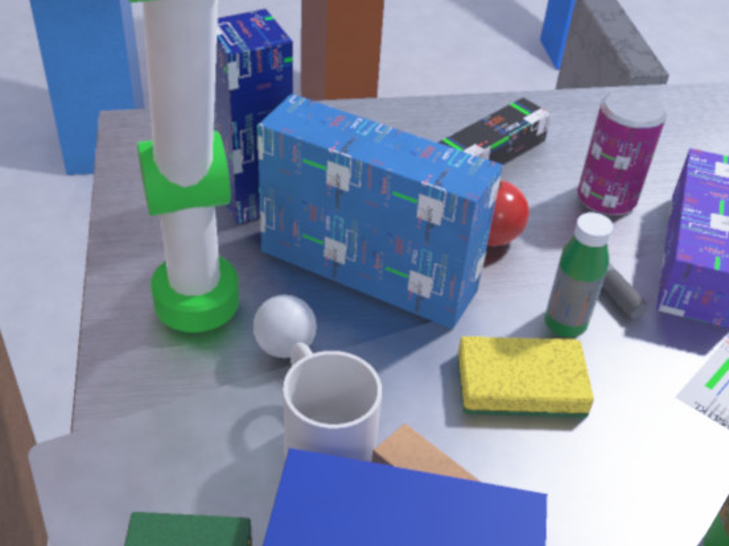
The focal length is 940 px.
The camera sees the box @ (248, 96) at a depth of 89 centimetres.
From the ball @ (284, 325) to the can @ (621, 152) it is 40 centimetres.
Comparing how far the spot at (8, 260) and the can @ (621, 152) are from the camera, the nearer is the can @ (621, 152).
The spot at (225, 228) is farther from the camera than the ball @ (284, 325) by 17 centimetres.
